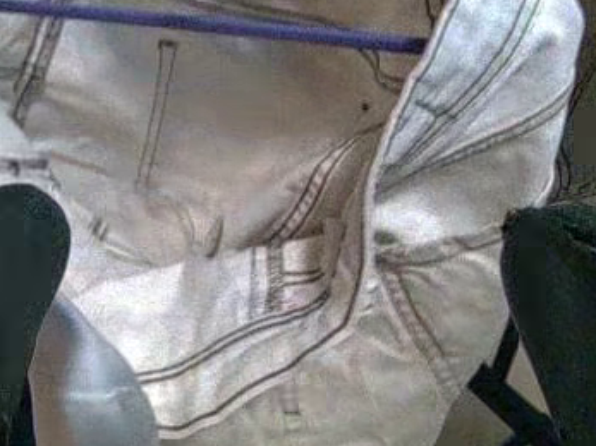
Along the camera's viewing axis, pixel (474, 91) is twenty-six centimetres out.
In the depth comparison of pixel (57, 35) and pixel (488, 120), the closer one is pixel (488, 120).
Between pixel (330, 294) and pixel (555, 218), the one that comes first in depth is pixel (555, 218).
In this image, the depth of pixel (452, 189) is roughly twenty-nine centimetres.
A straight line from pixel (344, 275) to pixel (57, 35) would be seventeen centimetres long.
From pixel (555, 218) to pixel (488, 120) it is eighteen centimetres.
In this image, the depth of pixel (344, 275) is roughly twenty-seven centimetres.
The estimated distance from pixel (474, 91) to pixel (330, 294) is nine centimetres.
